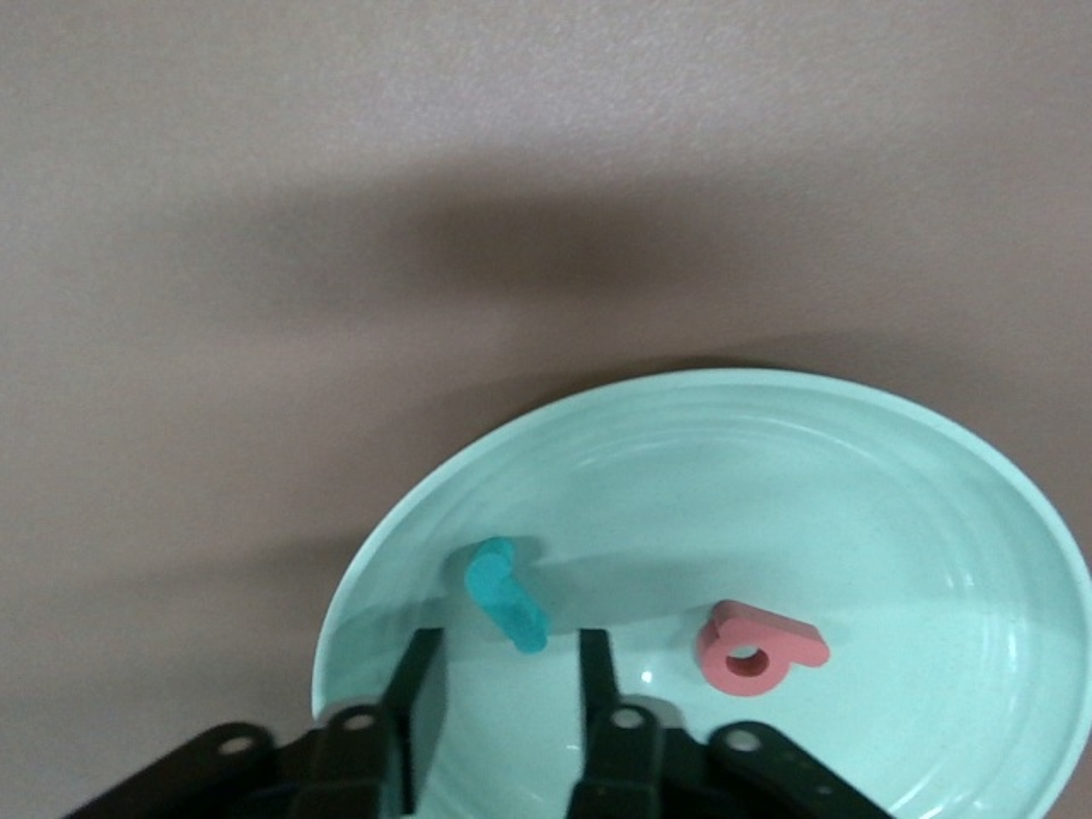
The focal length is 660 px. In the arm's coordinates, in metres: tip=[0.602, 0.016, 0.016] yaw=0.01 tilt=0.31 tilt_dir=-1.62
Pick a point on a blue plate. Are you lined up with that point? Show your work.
Blue plate: pixel (824, 502)
Where the gripper would land: (512, 642)
Error right in the image: about 0.077 m
Error up in the image: about 0.038 m
Image right, in the arm's axes = (cos(yaw), sin(yaw)) = (cos(0.01), sin(0.01)) = (1.000, 0.010)
Image up, in the arm's axes = (-sin(yaw), cos(yaw)) = (-0.010, 1.000)
Move = error right * image right + error up * image up = 0.077 * (1.000, 0.010) + 0.038 * (-0.010, 1.000) = (0.077, 0.039) m
Target = tip + move = (0.602, 0.016) + (0.077, 0.039) = (0.679, 0.055) m
Length of the move = sqrt(0.077^2 + 0.039^2) = 0.086 m
Lined up (within 0.02 m)? 0.086 >= 0.02, so no
